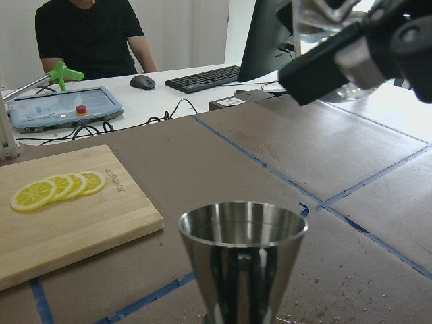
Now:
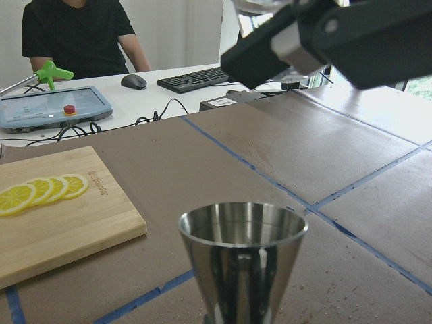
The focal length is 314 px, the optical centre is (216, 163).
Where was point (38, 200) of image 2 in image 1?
[58, 196]
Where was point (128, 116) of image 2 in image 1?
[139, 116]
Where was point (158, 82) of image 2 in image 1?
[166, 83]
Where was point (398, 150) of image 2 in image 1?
[408, 148]
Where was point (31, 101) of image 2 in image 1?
[43, 102]
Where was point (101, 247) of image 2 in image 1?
[120, 241]
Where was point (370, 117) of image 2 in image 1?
[379, 116]
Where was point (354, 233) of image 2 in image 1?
[366, 228]
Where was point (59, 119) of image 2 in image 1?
[71, 119]
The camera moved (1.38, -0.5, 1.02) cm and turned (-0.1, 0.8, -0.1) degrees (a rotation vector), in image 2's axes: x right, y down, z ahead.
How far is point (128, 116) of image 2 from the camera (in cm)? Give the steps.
Match in image 1: (139, 116)
Lens distortion: small
Corrected for the turn = (139, 116) rotated by (0.1, -0.8, 0.1) degrees = (134, 115)
Disparity in x = 134 - 128 = 6 px, too small to triangulate
Estimated depth ≈ 97.6 cm
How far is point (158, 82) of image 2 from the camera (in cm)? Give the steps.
Match in image 1: (166, 83)
Lens distortion: small
Corrected for the turn = (166, 83) rotated by (0.1, -0.8, 0.1) degrees = (162, 82)
Disparity in x = 162 - 158 = 4 px, too small to triangulate
Estimated depth ≈ 124.8 cm
